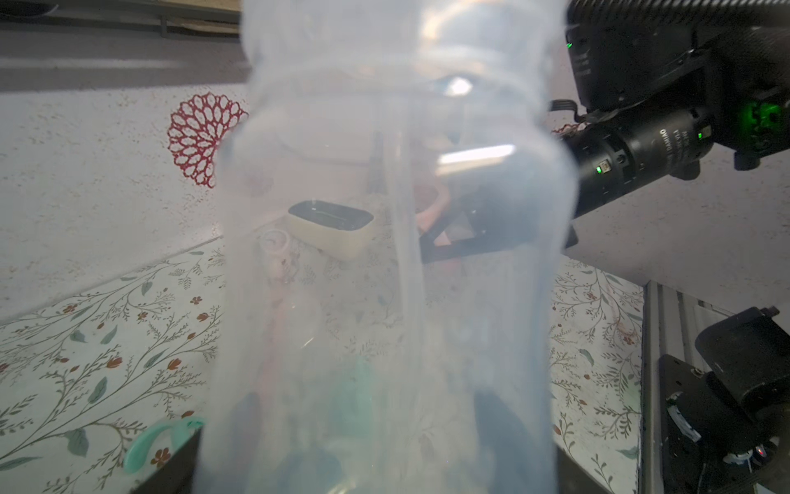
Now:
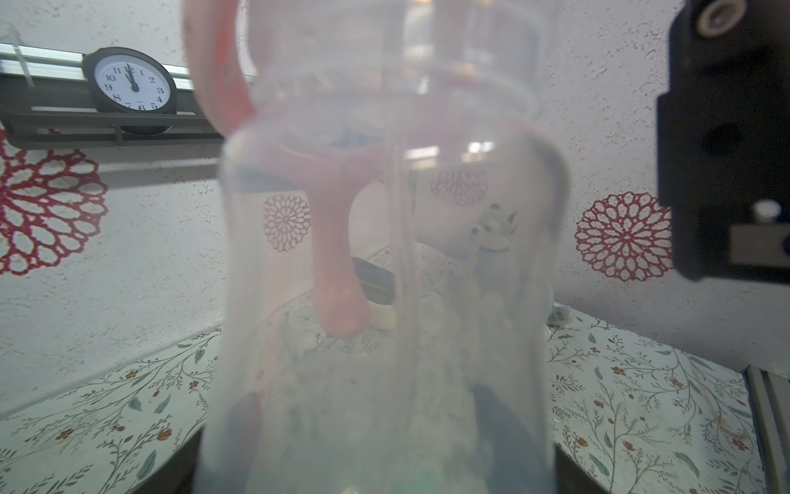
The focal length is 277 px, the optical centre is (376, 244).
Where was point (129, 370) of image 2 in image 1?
[67, 305]
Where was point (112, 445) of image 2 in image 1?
[56, 375]
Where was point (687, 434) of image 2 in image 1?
[591, 335]
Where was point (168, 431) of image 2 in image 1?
[118, 359]
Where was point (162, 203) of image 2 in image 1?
[70, 115]
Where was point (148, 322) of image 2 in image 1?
[80, 254]
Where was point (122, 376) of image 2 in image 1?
[59, 311]
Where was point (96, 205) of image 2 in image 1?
out of view
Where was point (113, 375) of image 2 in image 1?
[48, 310]
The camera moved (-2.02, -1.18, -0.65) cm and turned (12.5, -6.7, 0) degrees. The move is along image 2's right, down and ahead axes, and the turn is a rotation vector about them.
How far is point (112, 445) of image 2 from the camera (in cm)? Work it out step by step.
Match in image 1: (56, 375)
Lens distortion: small, but non-square pixels can throw off triangulation
Depth ≈ 34.0 cm
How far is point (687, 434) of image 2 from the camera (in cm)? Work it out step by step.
Match in image 1: (591, 335)
Lens distortion: small, but non-square pixels can throw off triangulation
Depth ≈ 36.8 cm
